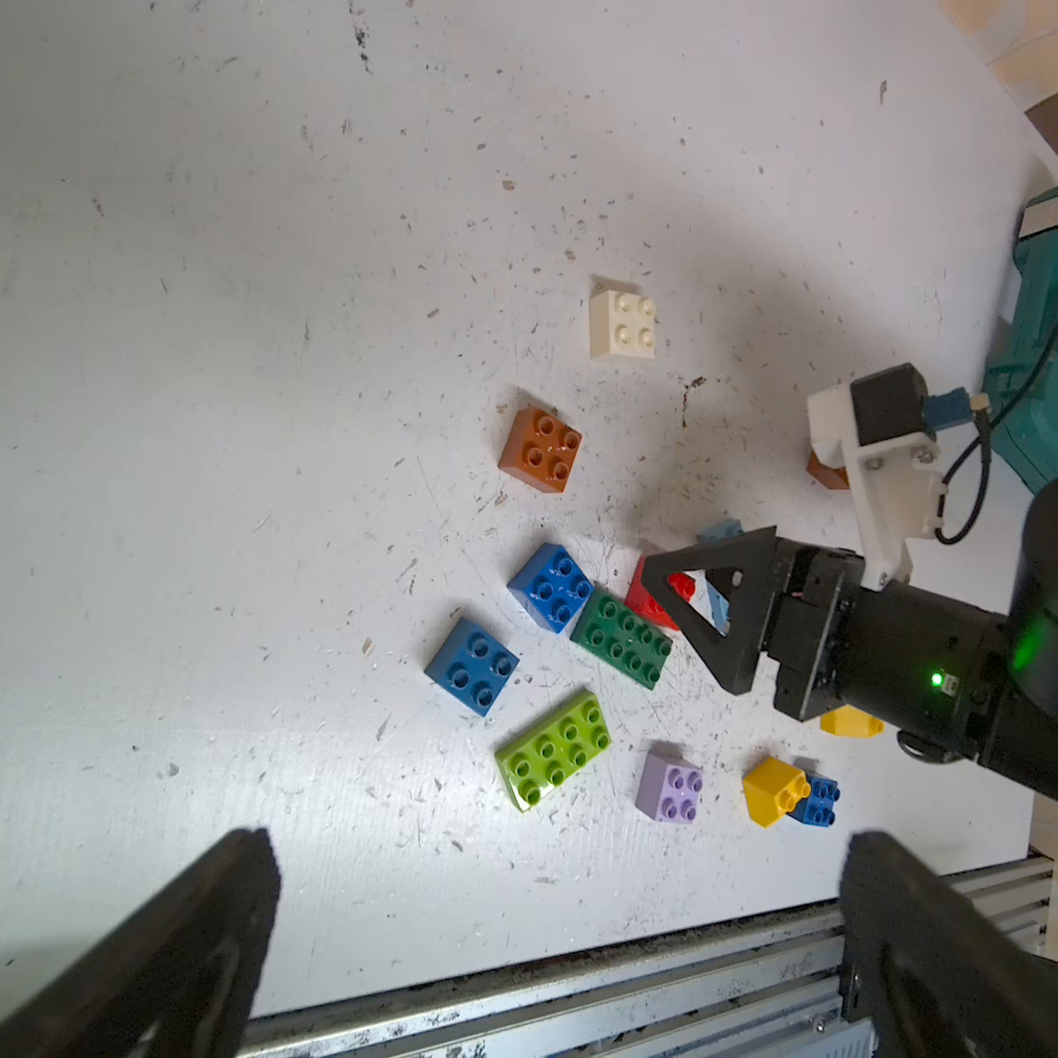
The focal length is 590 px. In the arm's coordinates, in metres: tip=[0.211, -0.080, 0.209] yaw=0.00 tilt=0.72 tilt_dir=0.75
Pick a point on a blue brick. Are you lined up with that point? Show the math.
Blue brick: at (471, 666)
Going straight down, the gripper lands at: (322, 650)
Error right in the image ≈ 0.065 m
Error up in the image ≈ -0.013 m
Image right, in the arm's axes = (cos(yaw), sin(yaw)) = (cos(0.00), sin(0.00)) = (1.000, 0.000)
Image up, in the arm's axes = (-sin(yaw), cos(yaw)) = (0.000, 1.000)
Move = error right · image right + error up · image up = 0.065 · (1.000, 0.000) + (-0.013) · (0.000, 1.000) = (0.065, -0.013) m
Goal = tip + move = (0.211, -0.080) + (0.065, -0.013) = (0.276, -0.093) m
Length of the move = √(0.065² + (-0.013)²) = 0.066 m
Lined up (within 0.02 m)? 0.066 ≥ 0.02, so no
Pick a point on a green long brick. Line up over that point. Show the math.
Green long brick: at (565, 740)
Going straight down, the gripper lands at: (322, 650)
Error right in the image ≈ 0.121 m
Error up in the image ≈ -0.057 m
Image right, in the arm's axes = (cos(yaw), sin(yaw)) = (cos(0.00), sin(0.00)) = (1.000, 0.000)
Image up, in the arm's axes = (-sin(yaw), cos(yaw)) = (0.000, 1.000)
Move = error right · image right + error up · image up = 0.121 · (1.000, 0.000) + (-0.057) · (0.000, 1.000) = (0.121, -0.057) m
Goal = tip + move = (0.211, -0.080) + (0.121, -0.057) = (0.332, -0.137) m
Length of the move = √(0.121² + (-0.057)²) = 0.134 m
Already lined up (within 0.02 m)? 0.134 ≥ 0.02, so no
